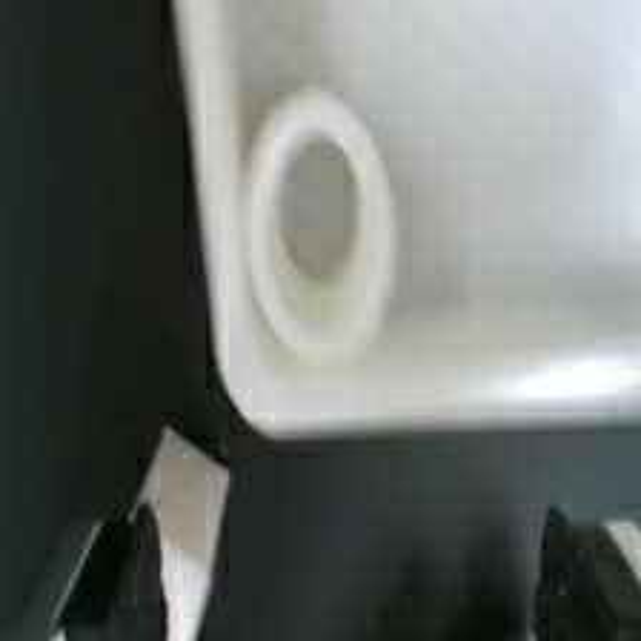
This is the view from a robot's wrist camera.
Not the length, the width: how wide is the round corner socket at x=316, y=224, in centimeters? roughly 3.7 cm
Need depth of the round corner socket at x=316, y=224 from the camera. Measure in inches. Estimated at 5.2 in.
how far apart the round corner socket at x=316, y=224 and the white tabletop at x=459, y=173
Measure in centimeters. Best guess: 4.2 cm.
